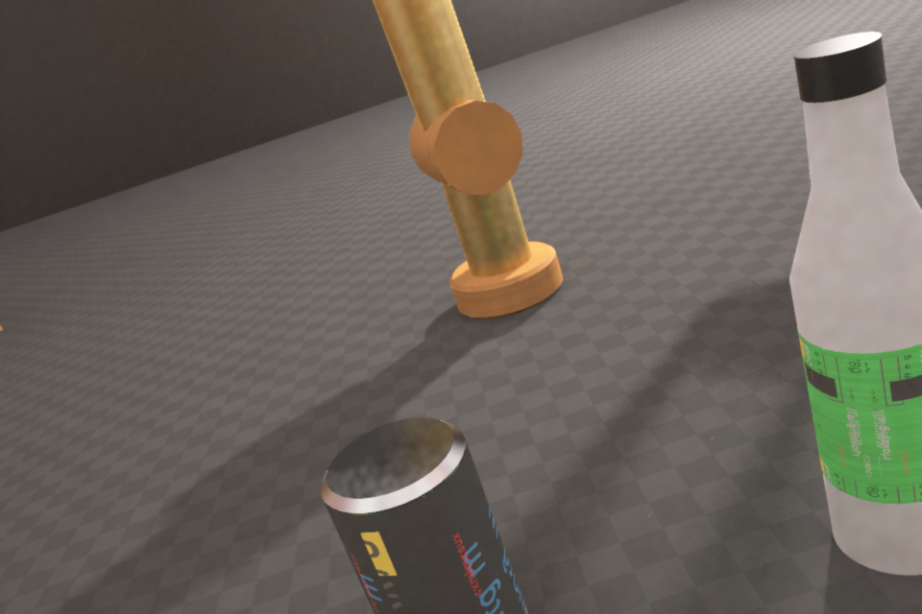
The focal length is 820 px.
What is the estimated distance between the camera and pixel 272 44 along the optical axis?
250.9cm

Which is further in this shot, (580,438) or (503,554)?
(580,438)

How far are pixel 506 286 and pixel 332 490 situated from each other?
0.430 meters

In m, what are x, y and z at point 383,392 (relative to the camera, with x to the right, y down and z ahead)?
(-0.066, 0.073, 0.698)

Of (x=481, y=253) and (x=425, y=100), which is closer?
(x=425, y=100)

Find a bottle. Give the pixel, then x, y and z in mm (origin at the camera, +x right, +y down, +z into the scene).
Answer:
(861, 306), at (155, 0, 318)

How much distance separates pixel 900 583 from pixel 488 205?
0.470 metres

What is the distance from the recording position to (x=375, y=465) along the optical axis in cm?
35.0

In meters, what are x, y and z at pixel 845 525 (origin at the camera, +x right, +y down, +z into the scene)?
(0.177, 0.100, 0.377)

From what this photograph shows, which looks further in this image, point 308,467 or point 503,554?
point 308,467

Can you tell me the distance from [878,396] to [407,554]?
20.1cm

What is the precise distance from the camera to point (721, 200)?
86.9 cm

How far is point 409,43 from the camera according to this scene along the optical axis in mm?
692

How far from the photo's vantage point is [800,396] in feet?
1.677

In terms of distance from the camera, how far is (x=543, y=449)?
546 mm

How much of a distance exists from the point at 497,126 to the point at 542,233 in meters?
0.257

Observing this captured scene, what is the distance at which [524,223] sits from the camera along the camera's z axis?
1.010 meters

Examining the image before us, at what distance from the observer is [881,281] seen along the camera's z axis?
1.029ft
